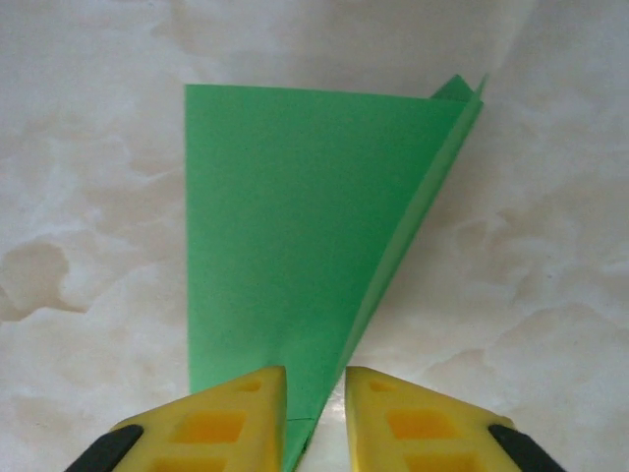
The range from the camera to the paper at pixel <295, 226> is 11.6 centimeters.
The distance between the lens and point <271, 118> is 11.1 centimeters.
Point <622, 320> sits 11.6 centimeters from the camera.
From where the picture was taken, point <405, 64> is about 11.4 centimeters away.
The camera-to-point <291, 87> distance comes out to 11.8 centimeters.
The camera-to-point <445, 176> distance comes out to 11.6 centimeters.
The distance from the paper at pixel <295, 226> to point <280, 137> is 2.6 centimeters.
